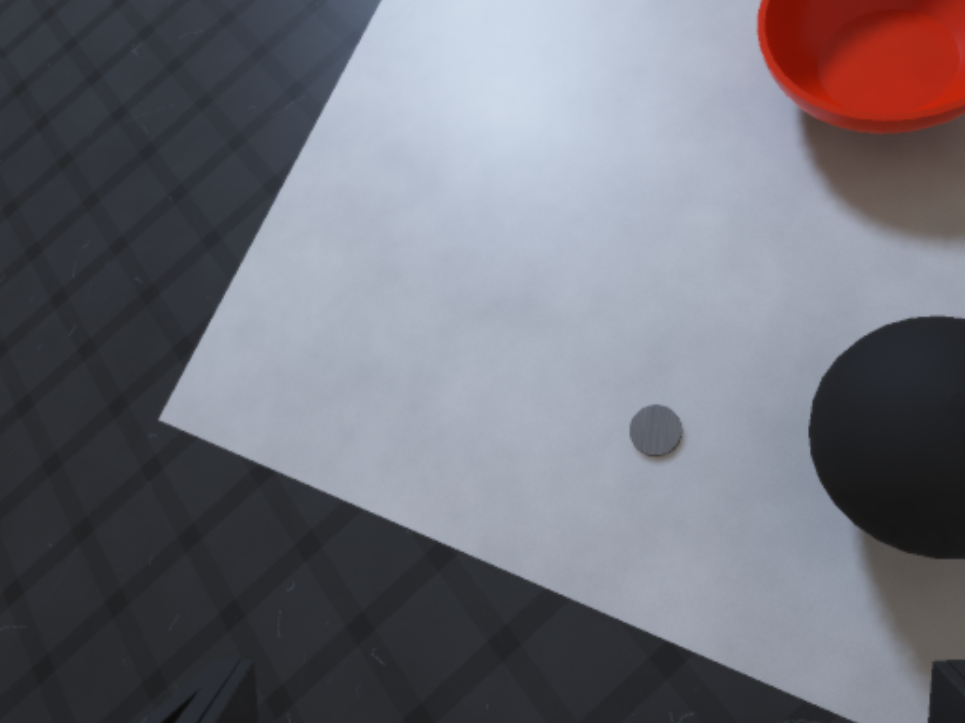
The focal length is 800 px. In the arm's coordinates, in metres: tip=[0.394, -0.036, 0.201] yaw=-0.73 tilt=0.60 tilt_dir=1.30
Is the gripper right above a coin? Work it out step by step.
Coin: at (656, 431)
Going straight down, the gripper lands at: (698, 677)
Error right in the picture ≈ -0.008 m
Error up in the picture ≈ 0.087 m
Picture right, in the arm's axes = (cos(yaw), sin(yaw)) = (cos(-0.73), sin(-0.73)) = (0.745, -0.667)
Picture up, in the arm's axes = (-sin(yaw), cos(yaw)) = (0.667, 0.745)
Move = error right × picture right + error up × picture up = -0.008 × (0.745, -0.667) + 0.087 × (0.667, 0.745) = (0.052, 0.070) m
New position = tip + move = (0.394, -0.036) + (0.052, 0.070) = (0.446, 0.034) m
Length of the move = √(0.052² + 0.070²) = 0.087 m
Lined up (within 0.02 m)? 0.087 ≥ 0.02, so no
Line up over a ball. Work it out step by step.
Ball: at (945, 436)
Going straight down, the gripper lands at: (698, 677)
Error right in the picture ≈ 0.076 m
Error up in the picture ≈ 0.060 m
Picture right, in the arm's axes = (cos(yaw), sin(yaw)) = (cos(-0.73), sin(-0.73)) = (0.745, -0.667)
Picture up, in the arm's axes = (-sin(yaw), cos(yaw)) = (0.667, 0.745)
Move = error right × picture right + error up × picture up = 0.076 × (0.745, -0.667) + 0.060 × (0.667, 0.745) = (0.097, -0.006) m
New position = tip + move = (0.394, -0.036) + (0.097, -0.006) = (0.491, -0.042) m
Length of the move = √(0.097² + (-0.006)²) = 0.097 m
Lined up to begin with (within 0.02 m)? 0.097 ≥ 0.02, so no
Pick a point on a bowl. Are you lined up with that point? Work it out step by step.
Bowl: at (902, 19)
Going straight down, the gripper lands at: (698, 677)
Error right in the picture ≈ 0.105 m
Error up in the picture ≈ 0.256 m
Picture right, in the arm's axes = (cos(yaw), sin(yaw)) = (cos(-0.73), sin(-0.73)) = (0.745, -0.667)
Picture up, in the arm's axes = (-sin(yaw), cos(yaw)) = (0.667, 0.745)
Move = error right × picture right + error up × picture up = 0.105 × (0.745, -0.667) + 0.256 × (0.667, 0.745) = (0.249, 0.121) m
New position = tip + move = (0.394, -0.036) + (0.249, 0.121) = (0.643, 0.085) m
Length of the move = √(0.249² + 0.121²) = 0.277 m
Lined up (within 0.02 m)? 0.277 ≥ 0.02, so no
